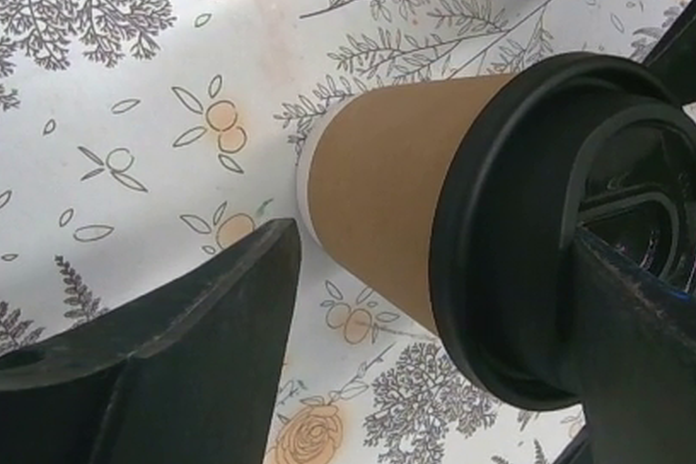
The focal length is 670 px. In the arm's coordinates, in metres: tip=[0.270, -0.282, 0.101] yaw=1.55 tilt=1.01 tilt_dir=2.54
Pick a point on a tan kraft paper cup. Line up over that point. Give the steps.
Tan kraft paper cup: pixel (374, 161)
Going straight down, the gripper lands at: (425, 238)
Gap right in the picture ≈ 0.007 m, after correcting for the viewing angle (in raw pixels, the point is left of the landing spot)
Gap up in the picture ≈ 0.015 m
Picture right, in the arm's axes = (cos(yaw), sin(yaw)) = (cos(1.55), sin(1.55)) = (0.021, 1.000)
Picture up, in the arm's axes = (-sin(yaw), cos(yaw)) = (-1.000, 0.021)
Move = gap right · picture right + gap up · picture up = 0.007 · (0.021, 1.000) + 0.015 · (-1.000, 0.021) = (-0.015, 0.007) m
Goal = tip + move = (0.270, -0.282) + (-0.015, 0.007) = (0.255, -0.275) m
Length of the move = √((-0.015)² + 0.007²) = 0.017 m
Lined up before the move (within 0.02 m)? 0.017 < 0.02, so yes
